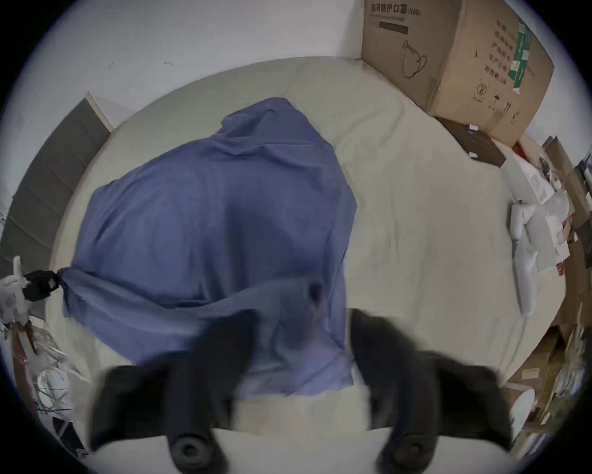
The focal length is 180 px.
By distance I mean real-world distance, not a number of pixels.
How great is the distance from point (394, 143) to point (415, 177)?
7.9 cm

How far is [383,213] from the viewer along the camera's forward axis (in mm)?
207

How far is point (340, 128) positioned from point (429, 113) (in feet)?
0.97

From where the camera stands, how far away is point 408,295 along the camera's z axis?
166mm

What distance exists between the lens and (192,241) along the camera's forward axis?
208 millimetres

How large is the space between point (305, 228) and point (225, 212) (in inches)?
4.08

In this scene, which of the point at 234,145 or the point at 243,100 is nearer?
the point at 234,145

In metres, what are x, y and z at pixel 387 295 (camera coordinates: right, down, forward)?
(0.095, 0.062, 0.169)

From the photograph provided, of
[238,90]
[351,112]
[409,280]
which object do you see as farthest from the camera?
[238,90]

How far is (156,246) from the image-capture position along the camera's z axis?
0.21 metres

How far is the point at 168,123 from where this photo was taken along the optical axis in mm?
379

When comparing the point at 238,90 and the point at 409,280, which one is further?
the point at 238,90

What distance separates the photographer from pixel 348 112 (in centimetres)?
30.2

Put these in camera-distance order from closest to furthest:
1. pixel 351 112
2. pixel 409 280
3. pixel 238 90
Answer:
pixel 409 280 < pixel 351 112 < pixel 238 90

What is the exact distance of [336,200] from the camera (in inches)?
7.96

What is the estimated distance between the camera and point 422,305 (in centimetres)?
16.0

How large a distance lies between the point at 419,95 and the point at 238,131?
0.48 meters

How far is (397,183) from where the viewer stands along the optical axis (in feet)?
0.73

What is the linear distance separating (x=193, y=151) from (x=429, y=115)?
0.55 m

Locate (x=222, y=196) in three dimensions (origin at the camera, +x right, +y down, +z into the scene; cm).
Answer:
(-9.8, -5.3, 22.4)

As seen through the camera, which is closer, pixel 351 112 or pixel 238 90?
pixel 351 112

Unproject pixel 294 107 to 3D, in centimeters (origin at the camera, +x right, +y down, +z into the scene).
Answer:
(-0.4, -25.3, 29.9)

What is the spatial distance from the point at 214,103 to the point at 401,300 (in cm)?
59.0
